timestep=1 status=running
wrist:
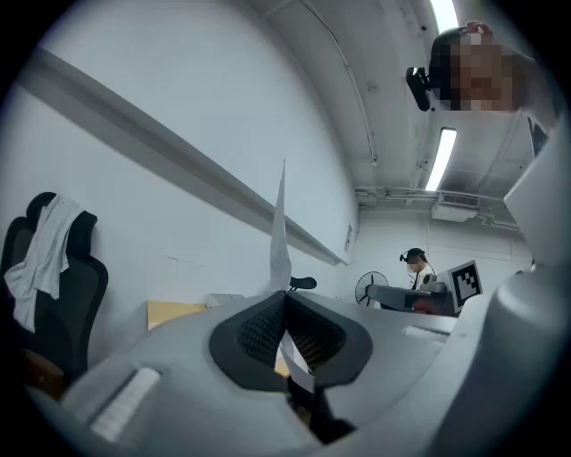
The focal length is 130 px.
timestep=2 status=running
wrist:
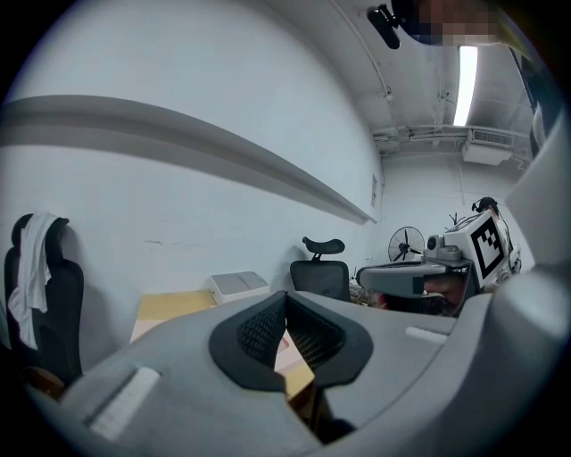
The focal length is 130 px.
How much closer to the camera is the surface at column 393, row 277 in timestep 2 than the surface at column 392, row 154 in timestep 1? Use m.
1.83 m

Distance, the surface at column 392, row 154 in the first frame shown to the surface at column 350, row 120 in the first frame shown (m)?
1.11 m

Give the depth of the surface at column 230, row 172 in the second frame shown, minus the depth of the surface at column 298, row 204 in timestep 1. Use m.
-0.47 m

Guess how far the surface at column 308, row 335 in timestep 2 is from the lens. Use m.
0.07 m

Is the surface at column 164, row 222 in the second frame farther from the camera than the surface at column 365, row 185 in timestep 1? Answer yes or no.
no

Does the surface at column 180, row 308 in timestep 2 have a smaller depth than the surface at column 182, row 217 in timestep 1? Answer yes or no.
yes

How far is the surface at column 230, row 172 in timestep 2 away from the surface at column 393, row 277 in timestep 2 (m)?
0.77 m

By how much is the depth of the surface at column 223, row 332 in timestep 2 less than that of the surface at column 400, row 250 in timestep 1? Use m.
2.76 m

